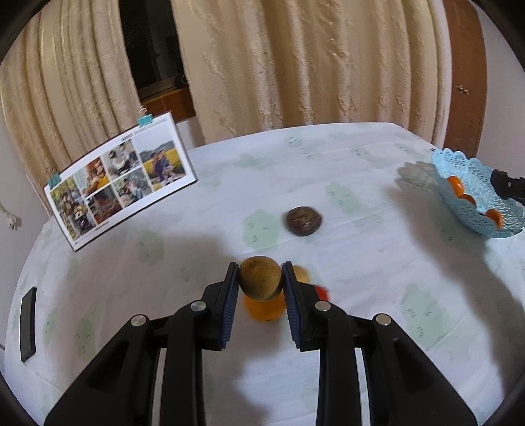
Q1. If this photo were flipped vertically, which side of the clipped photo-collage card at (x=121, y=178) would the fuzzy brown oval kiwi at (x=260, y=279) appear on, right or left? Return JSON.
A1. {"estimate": "right"}

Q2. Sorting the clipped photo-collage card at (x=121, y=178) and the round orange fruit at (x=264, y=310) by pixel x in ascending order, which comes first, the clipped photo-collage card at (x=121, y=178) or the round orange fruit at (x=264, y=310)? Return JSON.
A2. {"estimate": "the clipped photo-collage card"}

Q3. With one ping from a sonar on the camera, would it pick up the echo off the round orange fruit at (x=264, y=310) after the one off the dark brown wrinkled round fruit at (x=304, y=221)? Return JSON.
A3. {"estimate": "no"}

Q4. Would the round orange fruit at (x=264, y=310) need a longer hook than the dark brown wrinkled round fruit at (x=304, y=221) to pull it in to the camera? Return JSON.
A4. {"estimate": "no"}

